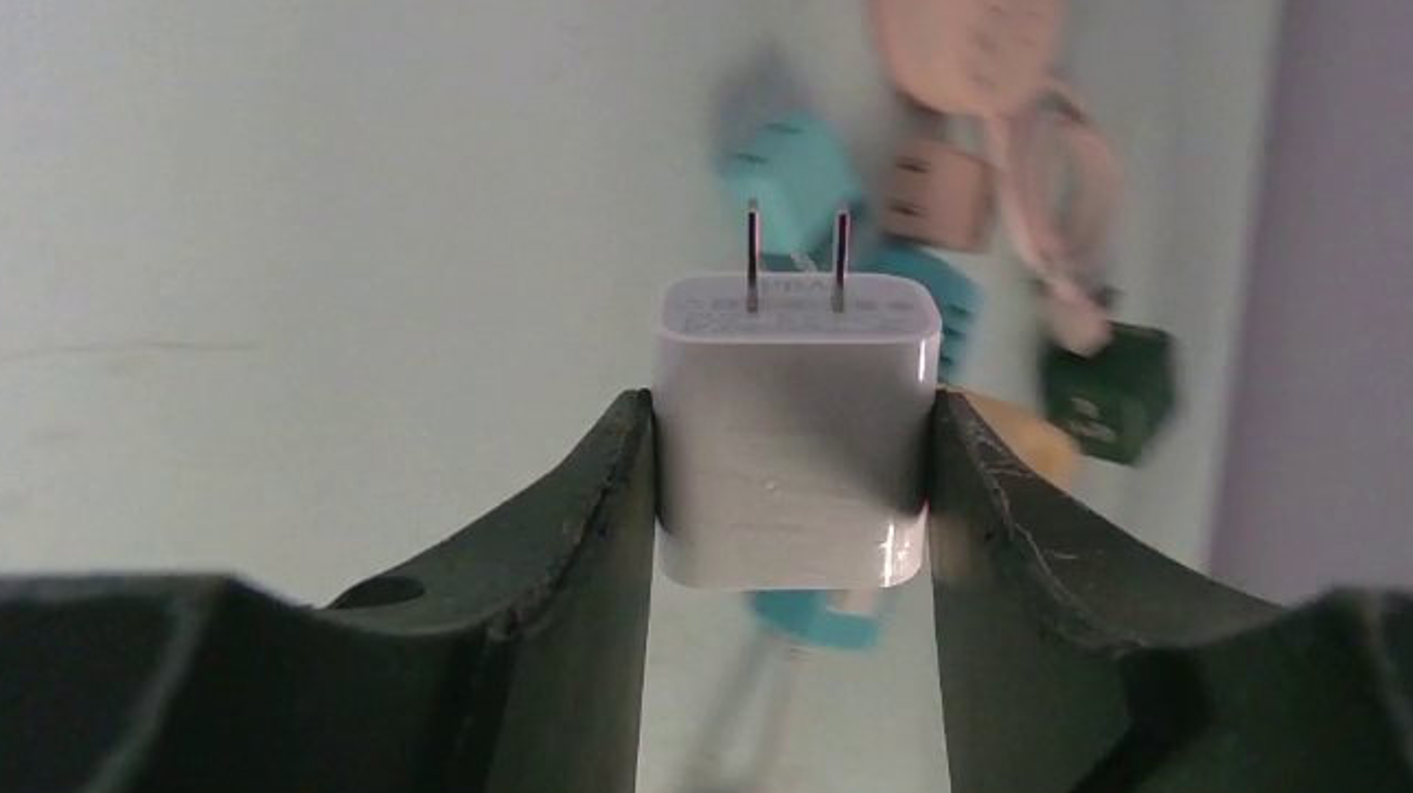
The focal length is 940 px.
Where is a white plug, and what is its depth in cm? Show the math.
Position in the image: (798, 351)
Opposite edges: (781, 589), (802, 274)
Apparent size = sqrt((802 - 781)^2 + (589 - 274)^2) = 316 px
Physical size: about 4.7 cm
Depth = focal length * physical size / apparent size = 940 * 4.7 / 316 = 14.0 cm
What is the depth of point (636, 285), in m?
0.308
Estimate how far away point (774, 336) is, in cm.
12.9
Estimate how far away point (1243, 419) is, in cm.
80.3
